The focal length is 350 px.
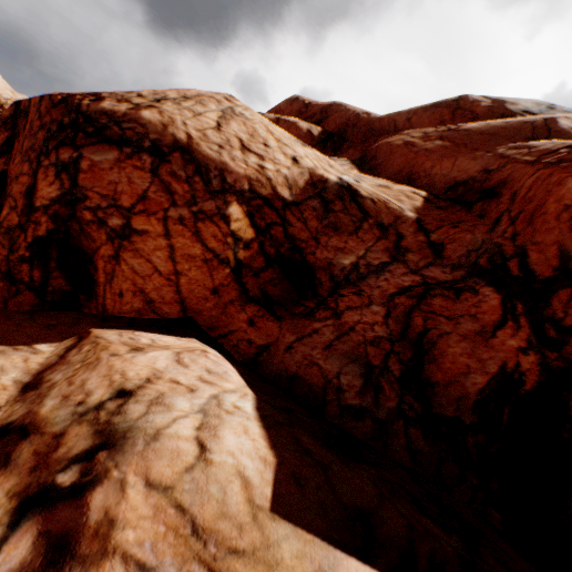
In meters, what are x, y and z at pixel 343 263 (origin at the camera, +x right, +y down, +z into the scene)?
(1.41, -0.54, 9.02)

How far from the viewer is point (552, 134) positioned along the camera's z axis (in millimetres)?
12454

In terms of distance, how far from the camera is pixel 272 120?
2107 centimetres

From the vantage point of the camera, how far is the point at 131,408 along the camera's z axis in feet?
15.5

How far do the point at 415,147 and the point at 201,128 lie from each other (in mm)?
9349

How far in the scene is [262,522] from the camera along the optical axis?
3841 mm

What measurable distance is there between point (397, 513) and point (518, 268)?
20.6 feet

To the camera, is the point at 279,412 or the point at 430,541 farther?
the point at 279,412

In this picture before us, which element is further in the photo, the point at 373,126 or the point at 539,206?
the point at 373,126

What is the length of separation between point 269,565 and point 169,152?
8.44 m

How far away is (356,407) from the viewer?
24.8ft

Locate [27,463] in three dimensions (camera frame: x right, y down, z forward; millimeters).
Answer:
(-3175, 2182, 4085)

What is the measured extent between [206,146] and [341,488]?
7.92m

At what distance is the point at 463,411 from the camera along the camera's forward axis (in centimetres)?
784

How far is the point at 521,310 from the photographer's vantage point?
7.90 meters

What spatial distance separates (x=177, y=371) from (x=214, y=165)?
5.23 m

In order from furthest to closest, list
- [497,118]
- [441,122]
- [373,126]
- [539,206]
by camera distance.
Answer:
[373,126], [441,122], [497,118], [539,206]

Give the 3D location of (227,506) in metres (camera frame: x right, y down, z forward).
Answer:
(-0.67, 2.54, 3.89)

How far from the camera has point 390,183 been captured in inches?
473

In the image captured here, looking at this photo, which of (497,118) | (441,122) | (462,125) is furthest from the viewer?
(441,122)

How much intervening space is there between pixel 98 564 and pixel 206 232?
252 inches

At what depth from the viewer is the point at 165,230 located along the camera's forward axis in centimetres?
822

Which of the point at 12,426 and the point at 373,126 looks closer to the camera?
the point at 12,426
